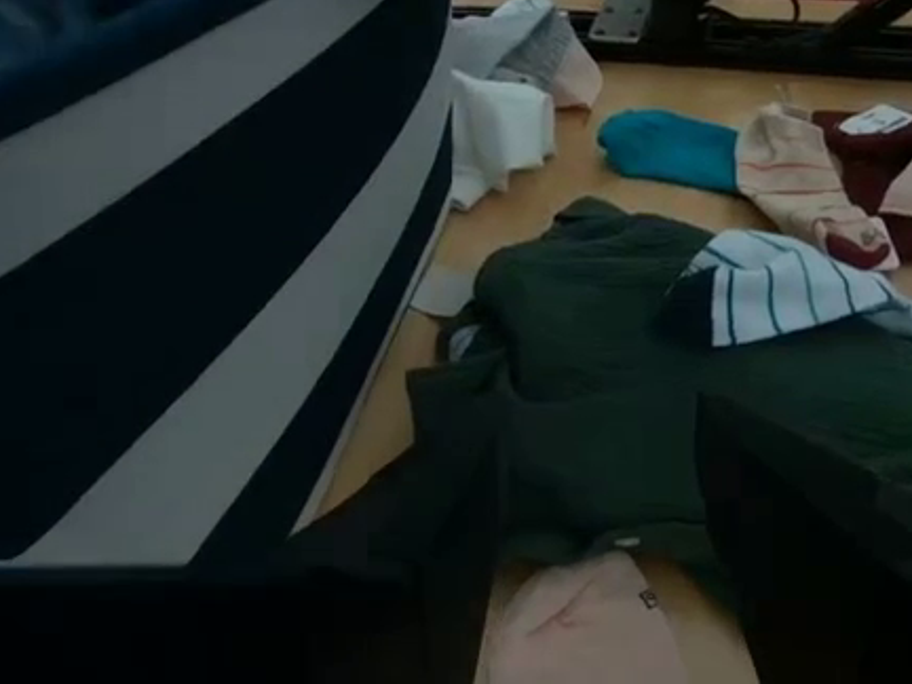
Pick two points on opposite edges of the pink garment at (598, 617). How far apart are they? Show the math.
Physical size ≈ 6.6 cm
Endpoints: (503, 617), (663, 617)
Size in the image = 663 − 503 = 160 px
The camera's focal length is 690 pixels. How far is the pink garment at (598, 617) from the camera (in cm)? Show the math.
Distance from the camera = focal length × physical size ÷ size in the image = 690 × 6.6 ÷ 160 = 28.5 cm
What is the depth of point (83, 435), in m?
0.158
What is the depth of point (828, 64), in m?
0.616
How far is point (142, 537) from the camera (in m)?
0.188
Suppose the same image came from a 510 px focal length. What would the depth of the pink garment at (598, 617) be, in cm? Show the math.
Distance from the camera = focal length × physical size ÷ size in the image = 510 × 6.6 ÷ 160 = 21.0 cm
